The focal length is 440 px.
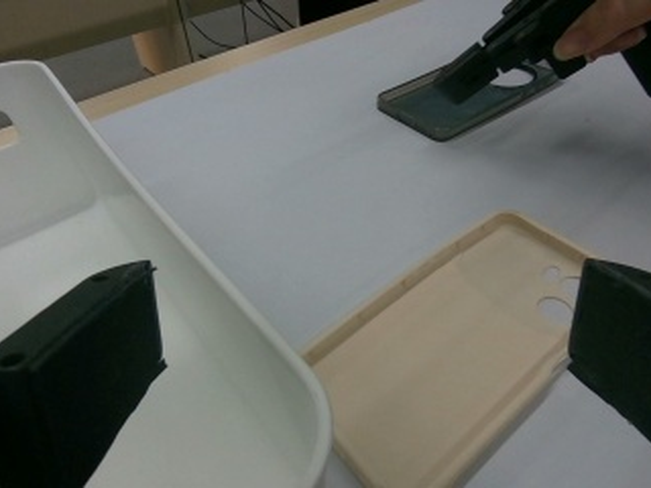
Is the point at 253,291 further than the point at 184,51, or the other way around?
the point at 184,51

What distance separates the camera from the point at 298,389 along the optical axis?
0.371 ft

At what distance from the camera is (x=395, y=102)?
1.232ft

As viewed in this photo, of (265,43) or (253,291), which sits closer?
(253,291)

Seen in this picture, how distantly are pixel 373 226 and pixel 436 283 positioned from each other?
0.057m

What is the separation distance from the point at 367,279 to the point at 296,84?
0.253 meters

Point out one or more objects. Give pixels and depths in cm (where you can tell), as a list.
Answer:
- grey case (407, 108): 36.8 cm
- beige case (448, 356): 20.9 cm
- long white bin (234, 336)

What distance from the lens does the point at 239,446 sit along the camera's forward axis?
0.185m

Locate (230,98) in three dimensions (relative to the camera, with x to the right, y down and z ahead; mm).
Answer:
(-87, -134, 408)

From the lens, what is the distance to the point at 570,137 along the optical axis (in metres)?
0.339

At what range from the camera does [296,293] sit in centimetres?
24.1

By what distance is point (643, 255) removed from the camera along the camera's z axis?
0.250 m

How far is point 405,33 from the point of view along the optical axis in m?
0.505

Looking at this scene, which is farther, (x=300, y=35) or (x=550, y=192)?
(x=300, y=35)

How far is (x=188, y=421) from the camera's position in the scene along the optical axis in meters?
0.193

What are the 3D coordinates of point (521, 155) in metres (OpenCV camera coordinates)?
(0.145, -0.065, 0.324)

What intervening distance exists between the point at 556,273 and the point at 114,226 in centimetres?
26.9

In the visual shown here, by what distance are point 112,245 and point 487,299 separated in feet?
0.734
